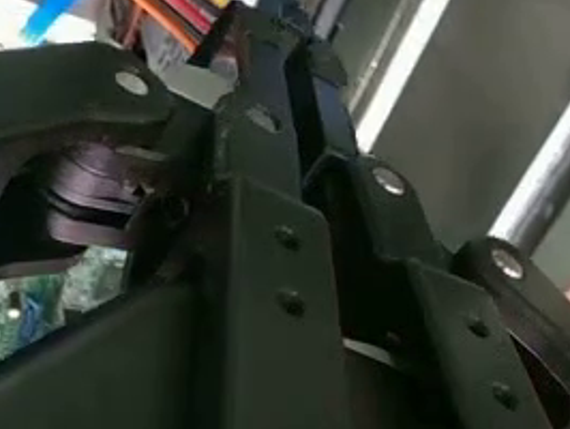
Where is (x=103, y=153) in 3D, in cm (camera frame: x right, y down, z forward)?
(-2.3, -0.8, 10.6)

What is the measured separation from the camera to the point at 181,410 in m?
0.075

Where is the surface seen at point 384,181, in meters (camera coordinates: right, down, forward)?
(0.015, -0.005, 0.128)

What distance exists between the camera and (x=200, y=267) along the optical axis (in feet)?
0.293

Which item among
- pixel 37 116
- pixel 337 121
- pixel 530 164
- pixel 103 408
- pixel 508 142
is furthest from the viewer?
pixel 508 142

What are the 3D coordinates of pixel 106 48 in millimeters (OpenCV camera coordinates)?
(-24, -22, 112)

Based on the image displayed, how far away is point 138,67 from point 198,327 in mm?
46

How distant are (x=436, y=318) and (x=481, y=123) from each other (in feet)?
0.543

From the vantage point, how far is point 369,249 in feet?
0.362

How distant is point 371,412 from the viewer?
86 millimetres

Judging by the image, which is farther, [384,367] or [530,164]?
[530,164]

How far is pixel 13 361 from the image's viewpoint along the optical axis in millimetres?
71

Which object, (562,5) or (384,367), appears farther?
(562,5)

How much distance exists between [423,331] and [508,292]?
27 mm

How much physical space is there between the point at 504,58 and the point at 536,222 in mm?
57

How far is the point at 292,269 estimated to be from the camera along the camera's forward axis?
0.088m

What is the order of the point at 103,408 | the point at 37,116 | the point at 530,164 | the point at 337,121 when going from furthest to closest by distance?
1. the point at 530,164
2. the point at 337,121
3. the point at 37,116
4. the point at 103,408

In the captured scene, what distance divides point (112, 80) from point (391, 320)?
0.150 ft

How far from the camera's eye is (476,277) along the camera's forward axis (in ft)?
0.394

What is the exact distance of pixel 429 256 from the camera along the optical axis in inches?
4.49

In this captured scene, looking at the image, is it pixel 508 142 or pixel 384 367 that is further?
pixel 508 142

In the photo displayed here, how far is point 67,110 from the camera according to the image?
9.7 cm

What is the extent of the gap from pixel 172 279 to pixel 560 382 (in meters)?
0.051
